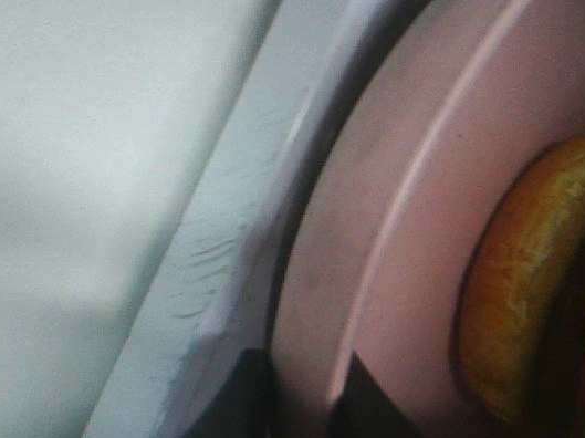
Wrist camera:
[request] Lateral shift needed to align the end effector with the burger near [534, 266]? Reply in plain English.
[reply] With respect to the gripper tips, the lateral displacement of the burger near [534, 266] is 3.0 in right.
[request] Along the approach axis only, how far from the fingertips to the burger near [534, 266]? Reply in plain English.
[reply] Projected onto the approach axis, the distance from the fingertips to the burger near [534, 266] comes to 2.1 in.
